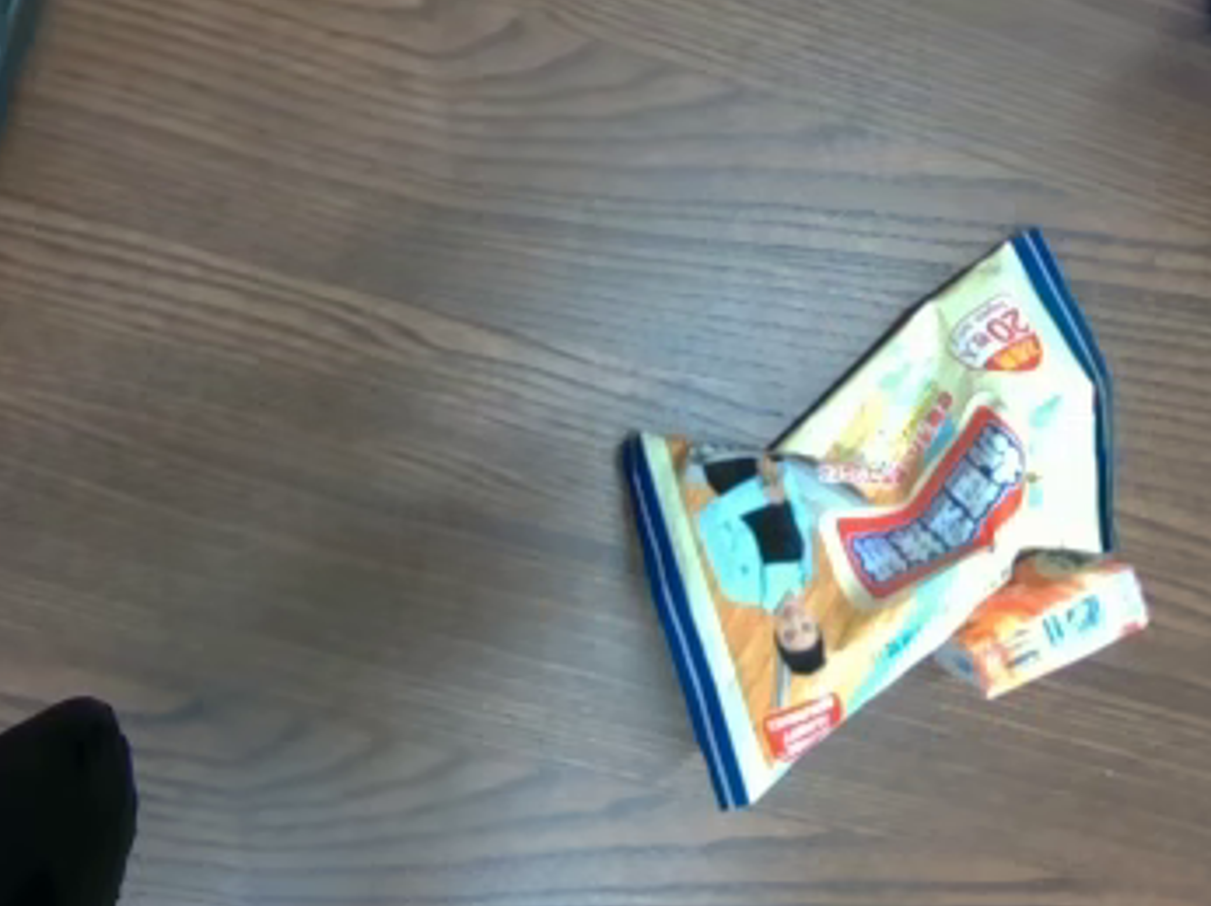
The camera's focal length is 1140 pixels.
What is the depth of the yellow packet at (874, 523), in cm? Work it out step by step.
Real span ~ 19.8 cm
Edge pixels: (667, 634), (1109, 399)
Apparent span = sqrt((1109 - 667)**2 + (634 - 399)**2) = 501 px
Depth = focal length * real span / apparent span = 1140 * 19.8 / 501 = 45.1 cm
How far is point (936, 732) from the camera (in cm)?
47.1
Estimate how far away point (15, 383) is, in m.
0.417
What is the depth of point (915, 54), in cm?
48.1
